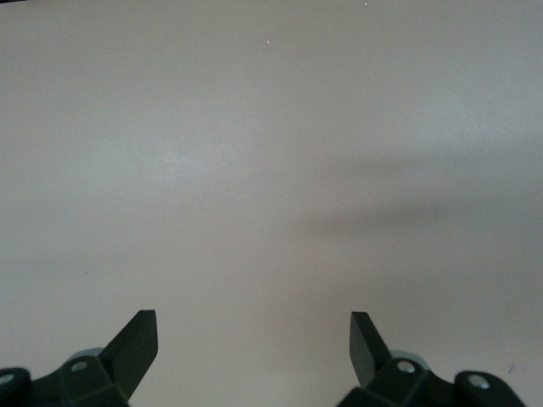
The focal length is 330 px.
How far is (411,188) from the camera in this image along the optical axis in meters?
0.52

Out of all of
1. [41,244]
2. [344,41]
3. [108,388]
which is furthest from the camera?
[41,244]

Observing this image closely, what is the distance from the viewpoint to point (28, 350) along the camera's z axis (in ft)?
1.98

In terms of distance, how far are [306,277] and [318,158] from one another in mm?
199

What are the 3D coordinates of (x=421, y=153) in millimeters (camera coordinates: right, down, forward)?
(229, -86, 510)

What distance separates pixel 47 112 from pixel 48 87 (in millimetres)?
39

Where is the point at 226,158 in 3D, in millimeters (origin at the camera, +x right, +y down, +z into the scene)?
(-77, -79, 532)

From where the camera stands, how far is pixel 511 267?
53.3 cm

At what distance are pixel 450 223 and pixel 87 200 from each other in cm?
60.3

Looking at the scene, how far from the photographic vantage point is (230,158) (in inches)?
20.93

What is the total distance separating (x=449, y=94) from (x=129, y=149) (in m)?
0.51

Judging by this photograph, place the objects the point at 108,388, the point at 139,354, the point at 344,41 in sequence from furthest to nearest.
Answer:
the point at 344,41 > the point at 139,354 > the point at 108,388

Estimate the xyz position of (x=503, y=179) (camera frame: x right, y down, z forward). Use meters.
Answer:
(0.358, -0.045, 0.510)

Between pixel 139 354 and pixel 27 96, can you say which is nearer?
pixel 139 354

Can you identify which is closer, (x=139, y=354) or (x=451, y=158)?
(x=139, y=354)

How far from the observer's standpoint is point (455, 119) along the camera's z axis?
50.0 centimetres

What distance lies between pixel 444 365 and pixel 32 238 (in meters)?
0.76

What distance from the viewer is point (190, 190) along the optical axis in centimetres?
54.4

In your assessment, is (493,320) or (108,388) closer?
(108,388)

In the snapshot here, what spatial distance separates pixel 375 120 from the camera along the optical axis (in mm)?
509

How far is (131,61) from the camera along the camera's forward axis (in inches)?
20.46

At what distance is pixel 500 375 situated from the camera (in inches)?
24.08

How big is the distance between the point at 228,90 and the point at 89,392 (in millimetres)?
490
